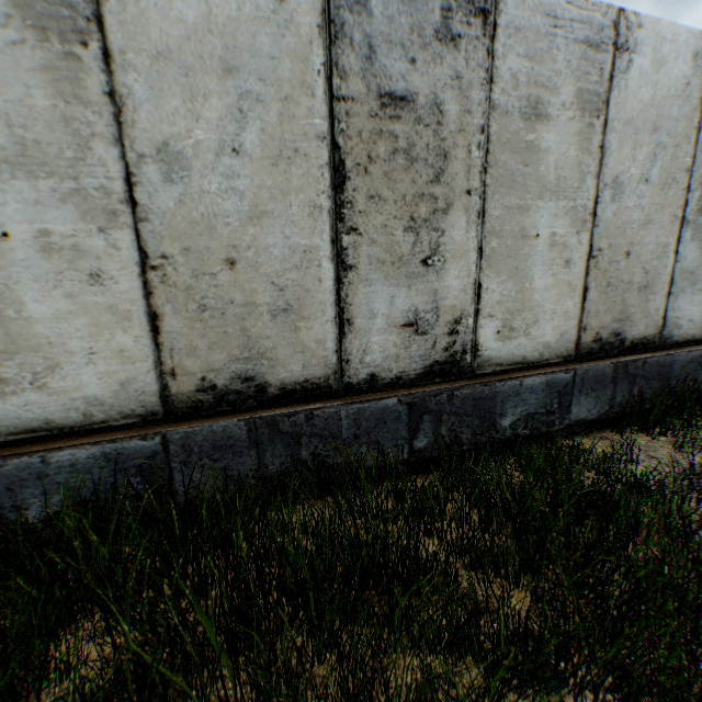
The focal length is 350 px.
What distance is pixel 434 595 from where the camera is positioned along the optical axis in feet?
6.64

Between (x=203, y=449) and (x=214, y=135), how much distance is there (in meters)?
2.03

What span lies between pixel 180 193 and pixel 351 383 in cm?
172

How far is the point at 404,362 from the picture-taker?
2.89 m

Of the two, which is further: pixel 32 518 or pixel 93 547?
pixel 32 518

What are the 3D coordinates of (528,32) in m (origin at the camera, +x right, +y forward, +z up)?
(1.32, 2.62, 2.37)

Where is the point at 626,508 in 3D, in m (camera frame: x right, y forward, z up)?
(1.88, 2.39, -1.07)

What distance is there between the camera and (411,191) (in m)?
2.59

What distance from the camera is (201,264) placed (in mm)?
2246

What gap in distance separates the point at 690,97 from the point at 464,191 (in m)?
2.59

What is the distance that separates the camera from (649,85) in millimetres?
3082

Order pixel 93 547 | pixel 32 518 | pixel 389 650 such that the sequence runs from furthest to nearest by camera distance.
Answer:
1. pixel 32 518
2. pixel 93 547
3. pixel 389 650

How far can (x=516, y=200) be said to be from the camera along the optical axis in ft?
9.51

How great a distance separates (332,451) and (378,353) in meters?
0.86

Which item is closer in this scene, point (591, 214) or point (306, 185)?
point (306, 185)

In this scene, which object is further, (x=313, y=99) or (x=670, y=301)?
(x=670, y=301)

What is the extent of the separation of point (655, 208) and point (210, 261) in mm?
4135

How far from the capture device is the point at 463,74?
2.53 m

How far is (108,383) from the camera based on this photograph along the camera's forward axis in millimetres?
2223

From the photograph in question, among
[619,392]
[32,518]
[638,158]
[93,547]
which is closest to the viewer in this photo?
[93,547]

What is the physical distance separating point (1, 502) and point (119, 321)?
131 cm

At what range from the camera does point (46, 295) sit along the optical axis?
79.7 inches

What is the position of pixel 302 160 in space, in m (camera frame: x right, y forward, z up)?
(-0.32, 2.30, 1.25)
